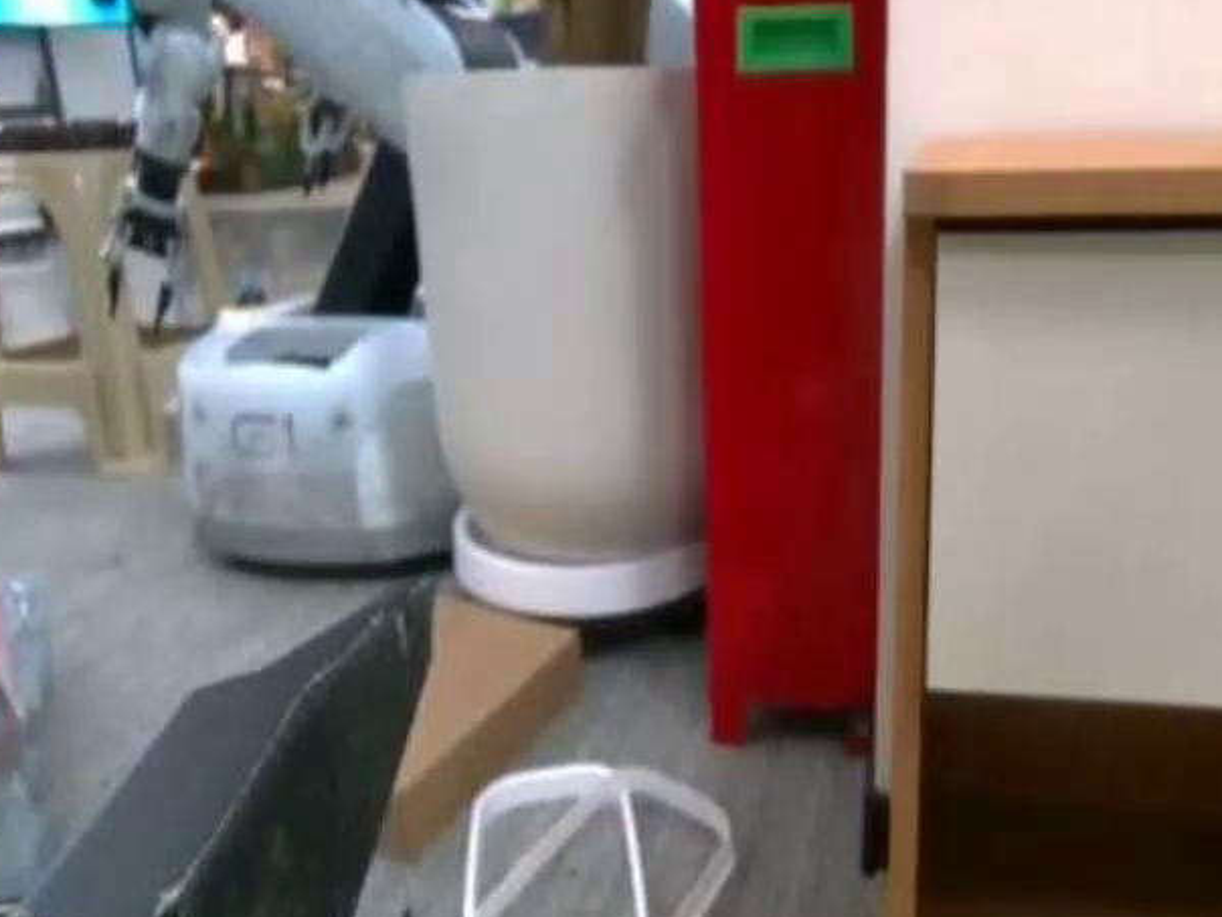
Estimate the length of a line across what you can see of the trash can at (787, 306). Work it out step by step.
Real size: about 15.6 cm
Edges: (703, 306), (881, 306)
Size in pixels = 881 - 703 = 178 px
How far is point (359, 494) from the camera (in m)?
1.29
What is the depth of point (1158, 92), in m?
0.65
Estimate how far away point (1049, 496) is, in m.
0.40
